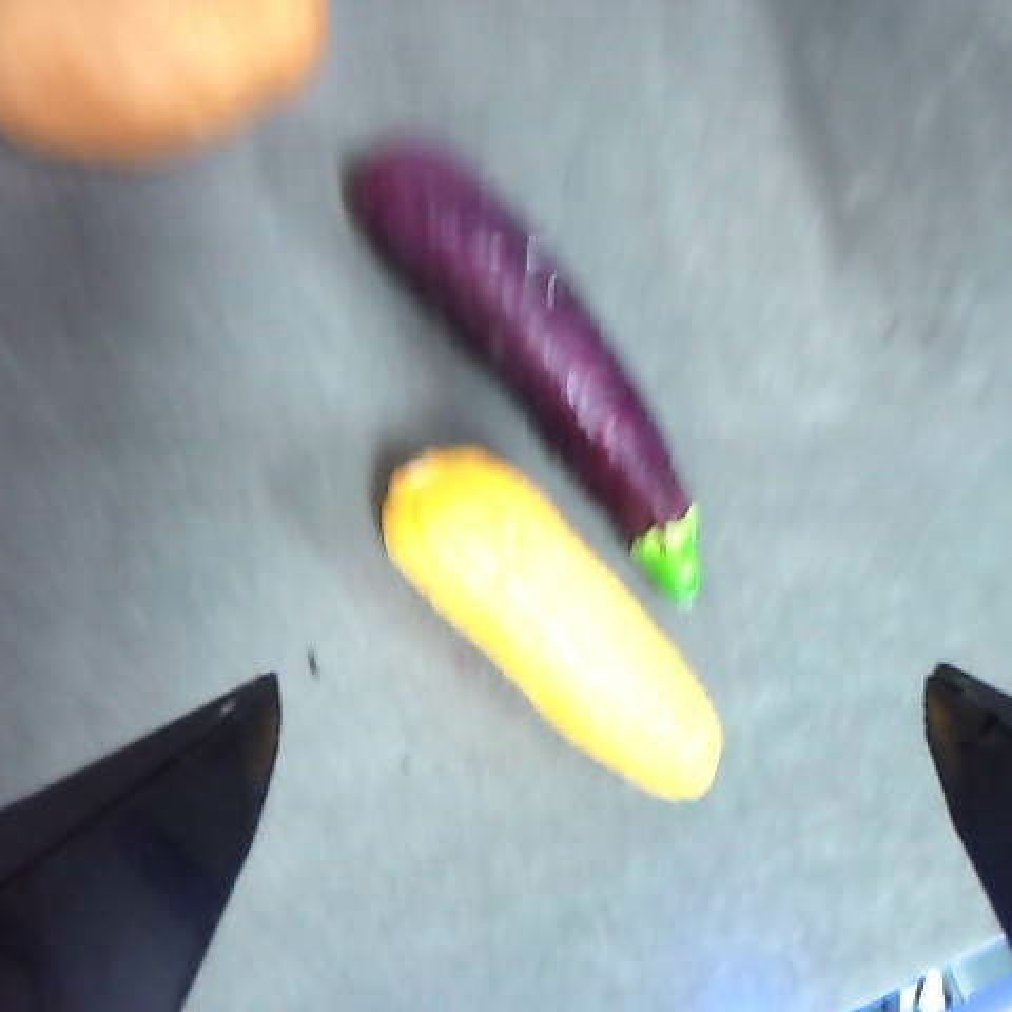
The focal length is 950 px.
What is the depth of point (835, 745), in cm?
35.4
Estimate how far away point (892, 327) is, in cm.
41.1
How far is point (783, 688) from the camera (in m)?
0.35
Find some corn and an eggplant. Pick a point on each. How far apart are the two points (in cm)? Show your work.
Corn: at (549, 616), depth ≈ 26.2 cm
Eggplant: at (528, 336), depth ≈ 28.3 cm
Gap in the image plane ≈ 8.1 cm
Depth gap = 28.3 − 26.2 = 2.1 cm
Straight-line distance = √(gap in the image plane² + depth gap²) = √(8.1² + 2.1²) = 8.4 cm
